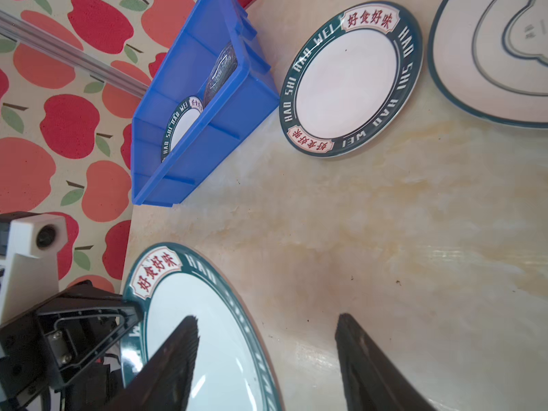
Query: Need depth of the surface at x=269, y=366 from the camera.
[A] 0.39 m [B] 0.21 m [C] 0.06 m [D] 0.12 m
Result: D
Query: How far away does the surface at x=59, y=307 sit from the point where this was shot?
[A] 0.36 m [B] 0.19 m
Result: B
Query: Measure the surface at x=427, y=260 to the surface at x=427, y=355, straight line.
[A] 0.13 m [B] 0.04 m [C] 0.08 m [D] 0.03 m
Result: C
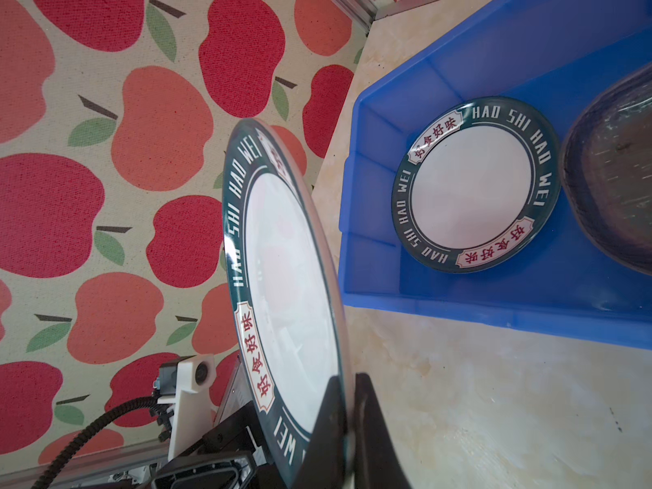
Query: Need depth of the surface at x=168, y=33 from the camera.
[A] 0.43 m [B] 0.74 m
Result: A
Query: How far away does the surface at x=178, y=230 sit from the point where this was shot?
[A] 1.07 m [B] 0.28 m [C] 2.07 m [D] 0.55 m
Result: D
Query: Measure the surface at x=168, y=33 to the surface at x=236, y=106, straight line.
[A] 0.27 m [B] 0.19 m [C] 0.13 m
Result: C
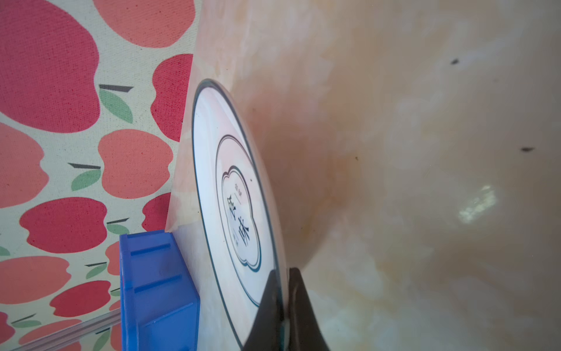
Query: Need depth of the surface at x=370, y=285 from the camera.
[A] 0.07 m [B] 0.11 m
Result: B
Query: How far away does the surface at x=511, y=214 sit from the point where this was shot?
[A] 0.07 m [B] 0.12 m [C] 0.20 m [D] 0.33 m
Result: A
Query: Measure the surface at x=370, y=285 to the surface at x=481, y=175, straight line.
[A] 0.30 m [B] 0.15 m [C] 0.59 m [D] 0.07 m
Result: D
